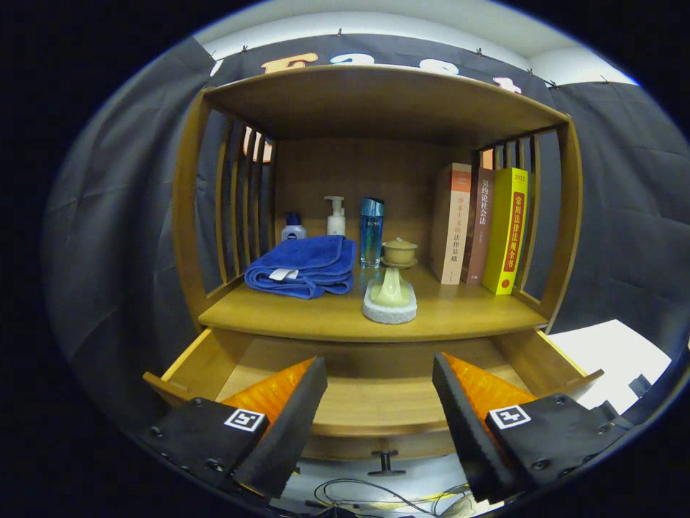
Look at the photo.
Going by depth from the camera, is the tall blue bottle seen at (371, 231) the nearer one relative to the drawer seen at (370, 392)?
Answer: No.
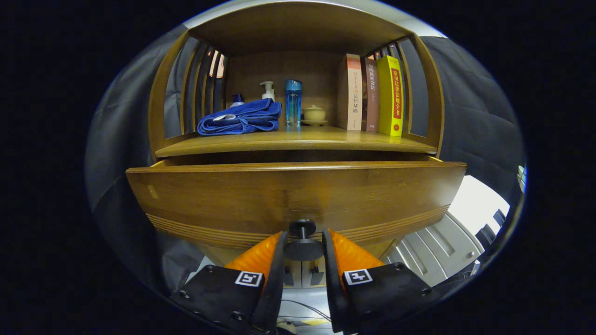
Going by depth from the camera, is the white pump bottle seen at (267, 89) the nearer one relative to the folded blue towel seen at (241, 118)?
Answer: No.
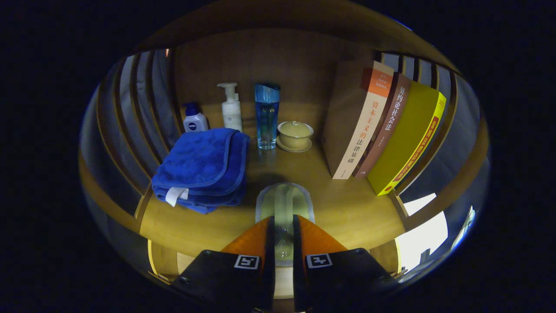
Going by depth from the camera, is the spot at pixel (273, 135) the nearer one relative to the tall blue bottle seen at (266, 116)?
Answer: No.
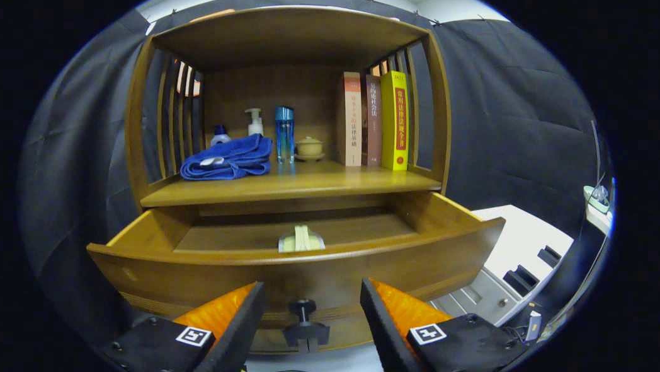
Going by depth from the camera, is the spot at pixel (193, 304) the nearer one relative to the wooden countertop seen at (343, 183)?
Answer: Yes.
